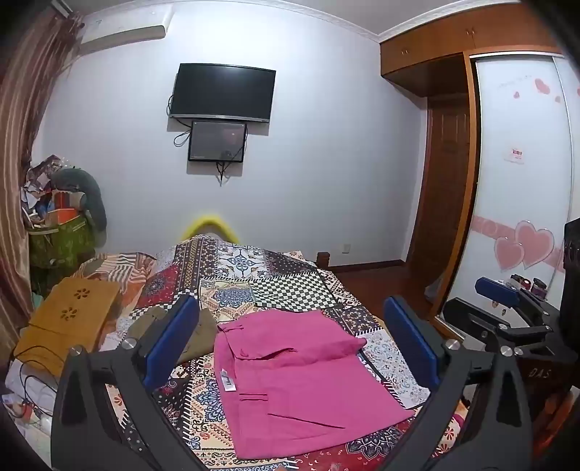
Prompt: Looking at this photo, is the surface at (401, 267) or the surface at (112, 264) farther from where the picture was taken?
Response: the surface at (401, 267)

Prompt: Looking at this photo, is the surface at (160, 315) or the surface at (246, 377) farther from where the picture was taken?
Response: the surface at (160, 315)

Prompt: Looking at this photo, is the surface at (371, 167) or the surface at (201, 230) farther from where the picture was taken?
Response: the surface at (371, 167)

